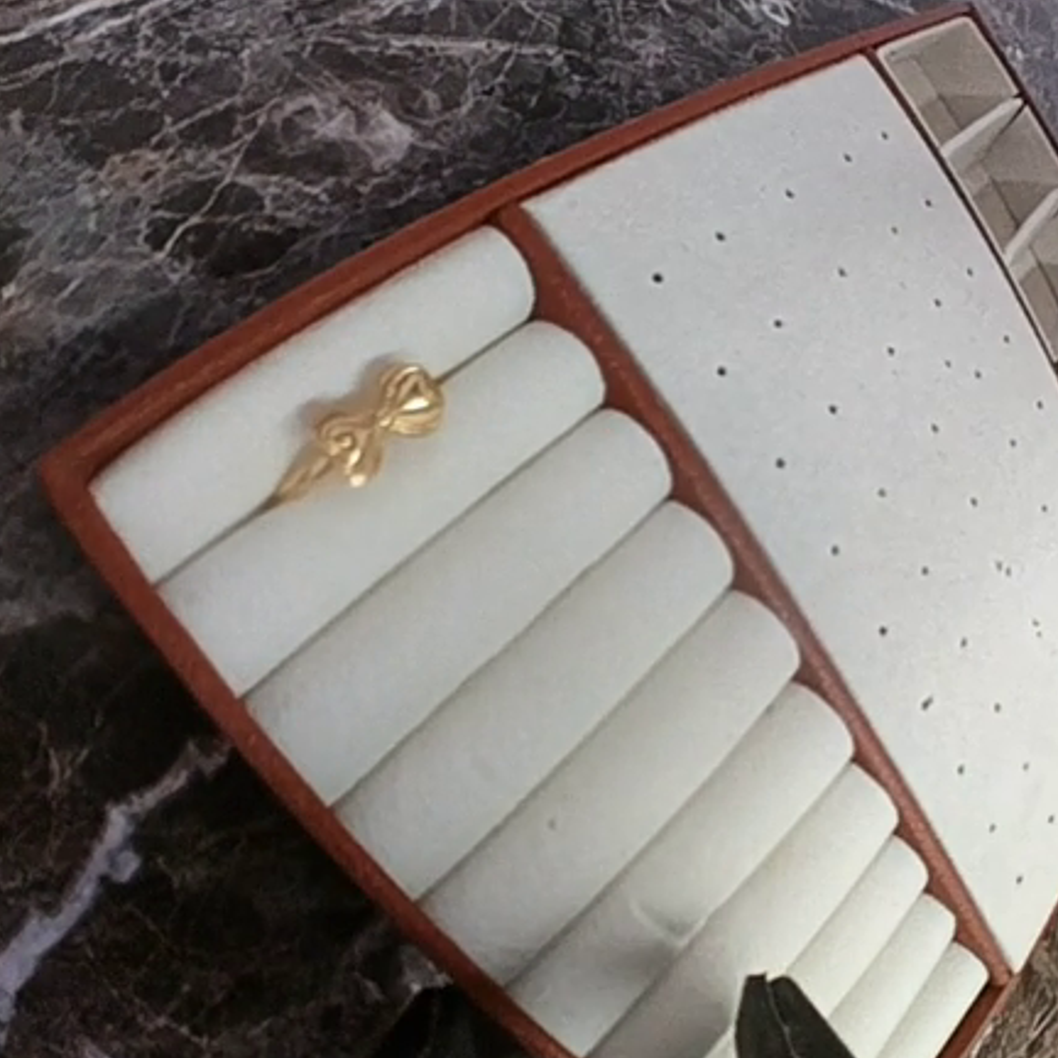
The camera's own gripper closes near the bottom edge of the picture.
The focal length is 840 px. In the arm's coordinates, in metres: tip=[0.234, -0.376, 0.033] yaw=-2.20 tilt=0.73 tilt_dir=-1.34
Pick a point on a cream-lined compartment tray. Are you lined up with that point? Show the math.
Cream-lined compartment tray: at (716, 642)
Where the gripper would land if lowered straight down: (609, 1020)
Gap right in the picture ≈ 0.014 m
Gap up in the picture ≈ 0.046 m
Picture right, in the arm's axes = (cos(yaw), sin(yaw)) = (cos(-2.20), sin(-2.20)) = (-0.589, -0.808)
Picture up, in the arm's axes = (-sin(yaw), cos(yaw)) = (0.808, -0.589)
Move = gap right × picture right + gap up × picture up = 0.014 × (-0.589, -0.808) + 0.046 × (0.808, -0.589) = (0.029, -0.038) m
New position = tip + move = (0.234, -0.376) + (0.029, -0.038) = (0.263, -0.414) m
Length of the move = √(0.029² + (-0.038)²) = 0.048 m
Lined up (within 0.02 m)? 0.048 ≥ 0.02, so no
